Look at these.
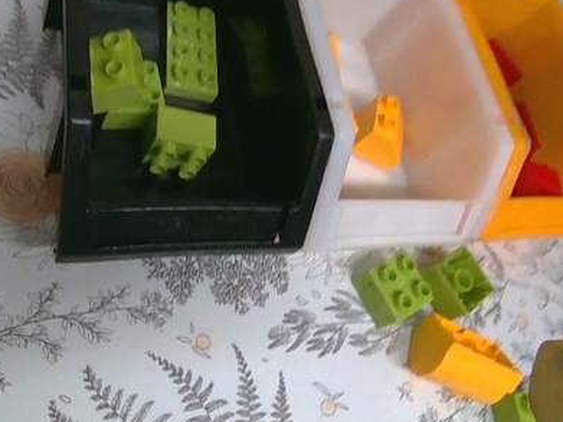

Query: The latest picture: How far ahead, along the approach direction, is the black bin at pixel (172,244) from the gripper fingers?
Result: 5.7 inches
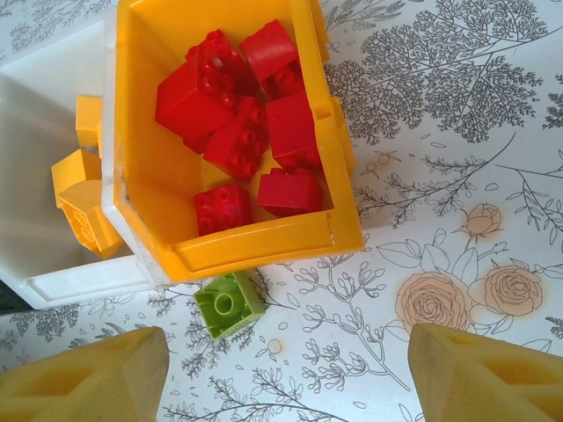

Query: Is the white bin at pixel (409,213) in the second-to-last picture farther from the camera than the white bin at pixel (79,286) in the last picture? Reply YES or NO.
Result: YES
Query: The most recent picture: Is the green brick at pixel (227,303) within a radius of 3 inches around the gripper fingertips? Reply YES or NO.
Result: NO
